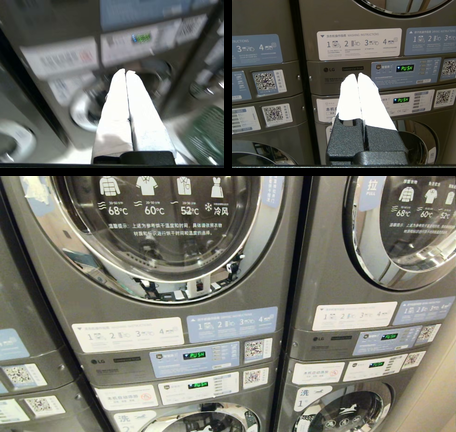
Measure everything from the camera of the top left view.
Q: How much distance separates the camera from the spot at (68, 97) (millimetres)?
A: around 582 millimetres
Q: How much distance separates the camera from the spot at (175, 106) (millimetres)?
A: around 1116 millimetres
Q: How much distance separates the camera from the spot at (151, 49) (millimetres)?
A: around 543 millimetres
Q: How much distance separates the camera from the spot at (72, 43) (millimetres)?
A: around 404 millimetres
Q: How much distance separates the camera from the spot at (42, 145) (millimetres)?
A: around 824 millimetres
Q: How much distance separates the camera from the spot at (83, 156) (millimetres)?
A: around 1153 millimetres
